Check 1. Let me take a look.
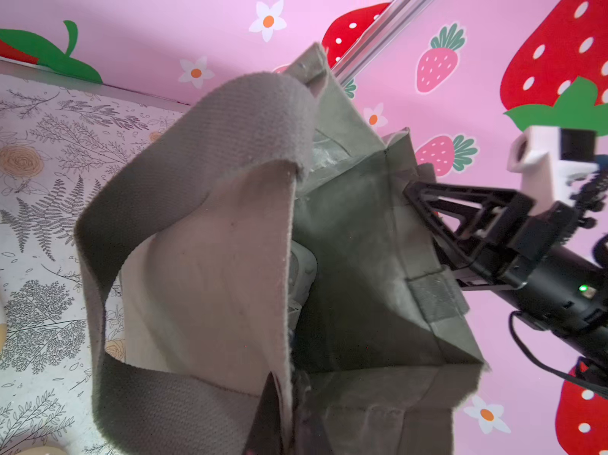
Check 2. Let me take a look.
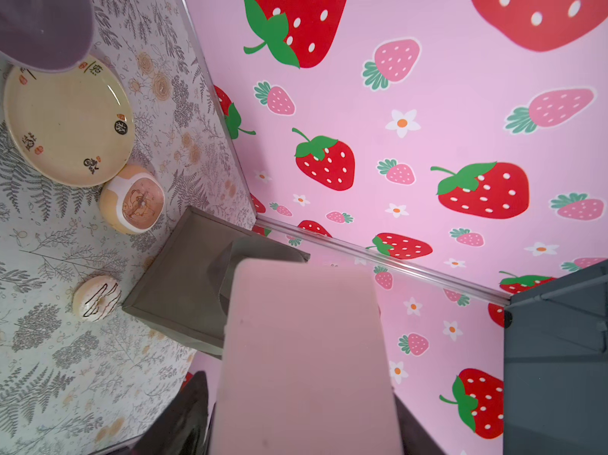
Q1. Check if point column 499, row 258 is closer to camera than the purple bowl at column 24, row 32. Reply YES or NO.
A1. NO.

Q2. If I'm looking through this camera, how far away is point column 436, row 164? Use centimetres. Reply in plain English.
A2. I'd estimate 56.3cm.

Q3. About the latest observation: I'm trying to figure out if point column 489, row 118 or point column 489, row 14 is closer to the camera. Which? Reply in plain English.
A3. That would be point column 489, row 14.

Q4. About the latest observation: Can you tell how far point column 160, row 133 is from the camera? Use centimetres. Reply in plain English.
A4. Maybe 45.0cm.

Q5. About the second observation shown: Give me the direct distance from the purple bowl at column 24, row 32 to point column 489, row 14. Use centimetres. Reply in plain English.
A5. Around 52.7cm, point to point.

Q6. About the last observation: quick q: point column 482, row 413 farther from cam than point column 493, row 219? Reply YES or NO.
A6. YES.

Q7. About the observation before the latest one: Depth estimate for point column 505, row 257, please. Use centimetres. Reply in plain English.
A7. Somewhere near 18.3cm.

